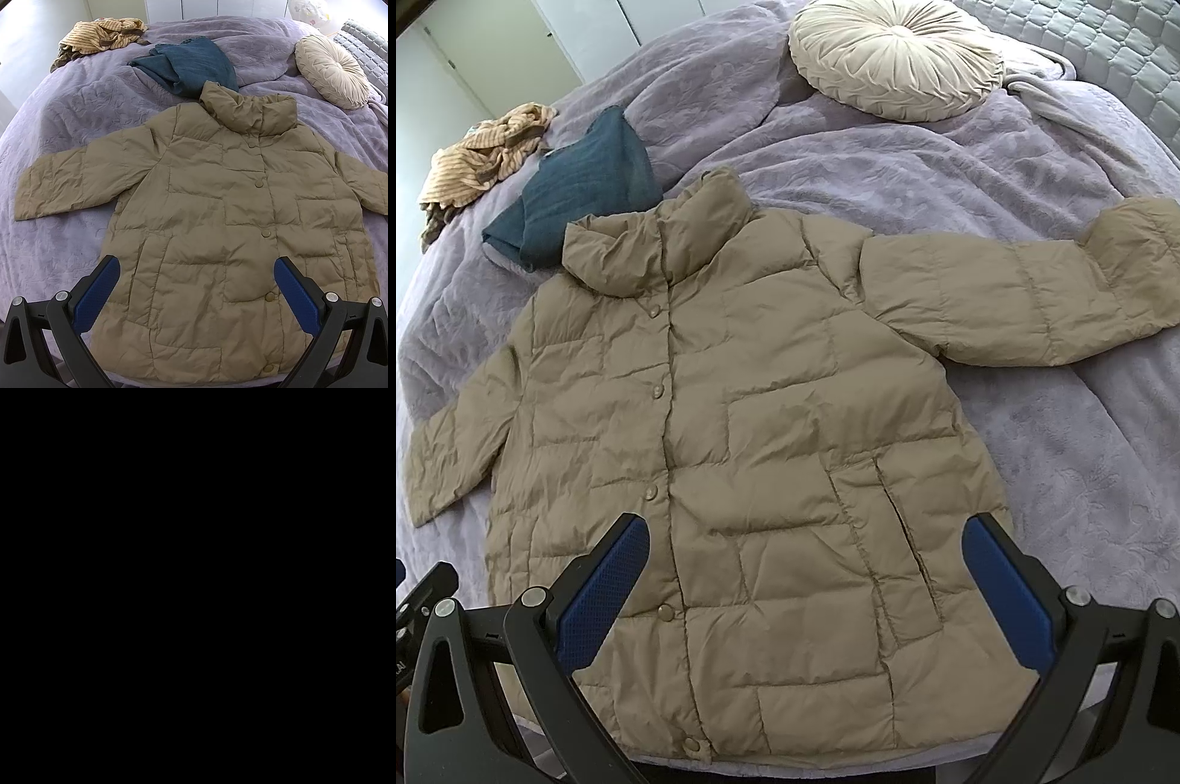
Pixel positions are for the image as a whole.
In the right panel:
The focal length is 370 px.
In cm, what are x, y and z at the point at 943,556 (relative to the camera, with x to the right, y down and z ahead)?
(11.2, 11.8, 23.6)

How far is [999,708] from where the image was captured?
165mm

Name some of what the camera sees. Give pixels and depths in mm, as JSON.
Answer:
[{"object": "jacket", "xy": [741, 434], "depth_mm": 301}]

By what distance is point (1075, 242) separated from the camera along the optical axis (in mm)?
302

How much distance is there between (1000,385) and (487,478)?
575 mm

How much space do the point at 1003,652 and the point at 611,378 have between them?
16.34 inches

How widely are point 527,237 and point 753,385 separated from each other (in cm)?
37.9

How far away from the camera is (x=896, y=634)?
21.7 cm

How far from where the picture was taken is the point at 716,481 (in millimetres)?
289

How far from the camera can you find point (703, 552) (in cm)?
26.7

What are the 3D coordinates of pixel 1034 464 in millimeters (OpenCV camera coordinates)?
(212, 60, 267)

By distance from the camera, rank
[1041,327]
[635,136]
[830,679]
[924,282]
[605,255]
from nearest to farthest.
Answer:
[830,679] < [1041,327] < [924,282] < [605,255] < [635,136]

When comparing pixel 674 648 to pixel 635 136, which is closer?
pixel 674 648

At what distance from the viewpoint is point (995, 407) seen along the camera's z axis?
294mm

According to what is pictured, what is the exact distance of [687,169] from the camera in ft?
1.631

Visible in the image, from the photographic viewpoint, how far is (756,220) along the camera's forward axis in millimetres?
375

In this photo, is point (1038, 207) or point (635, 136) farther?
point (635, 136)

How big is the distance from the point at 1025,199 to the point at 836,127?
0.972ft
